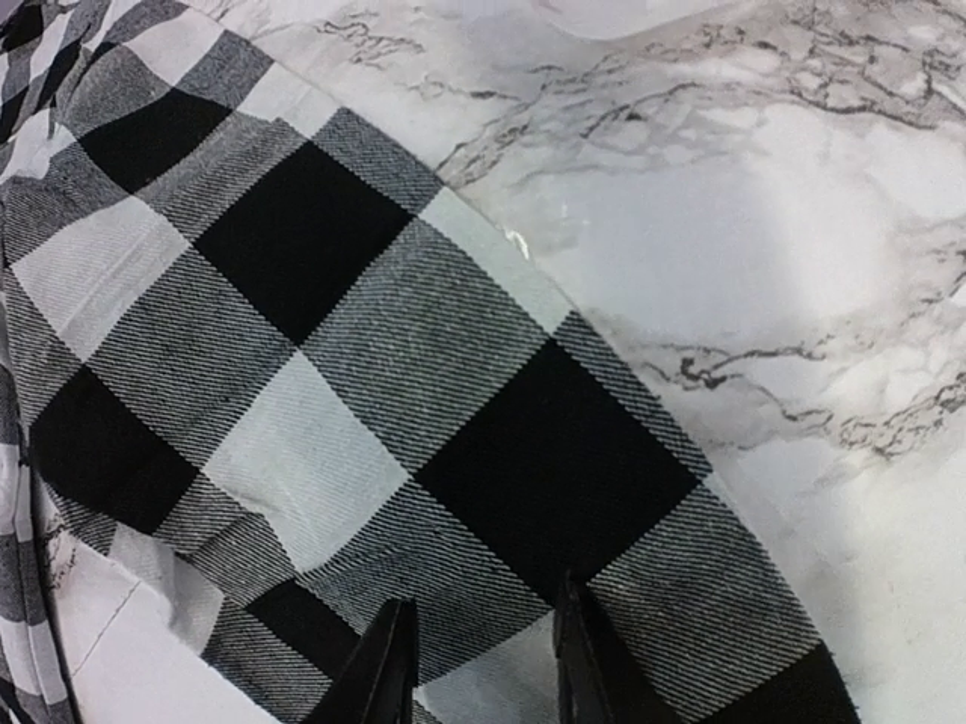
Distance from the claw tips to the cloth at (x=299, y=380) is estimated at 63 millimeters.
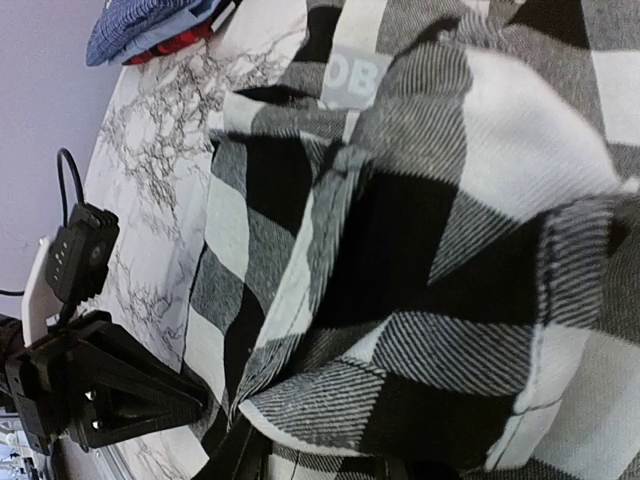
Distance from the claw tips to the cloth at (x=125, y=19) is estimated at 335 millimeters.
